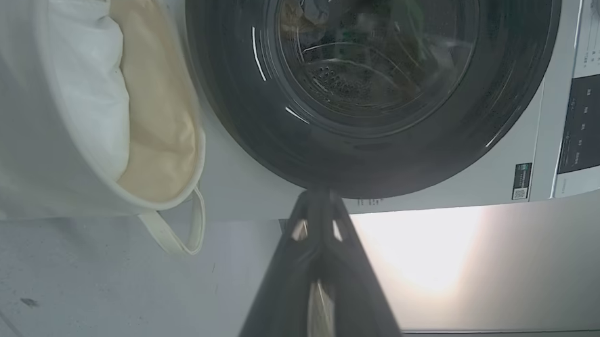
Input: Looking at this photo, what's the depth of the surface at column 462, row 28?
(A) 0.30 m
(B) 0.43 m
Output: (B)
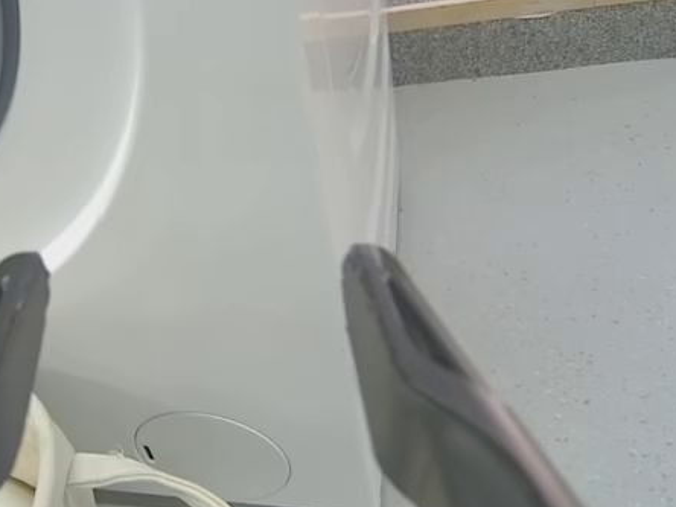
Input: Looking at this photo, what's the depth of the surface at column 261, row 416?
(A) 0.27 m
(B) 0.91 m
(C) 0.50 m
Output: (C)
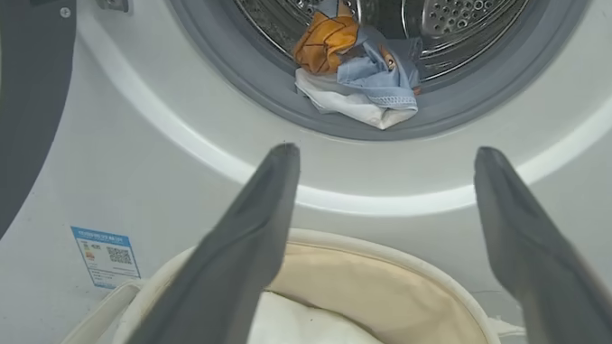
Input: Looking at this photo, what's the depth of the surface at column 72, row 4?
(A) 0.34 m
(B) 0.52 m
Output: (A)
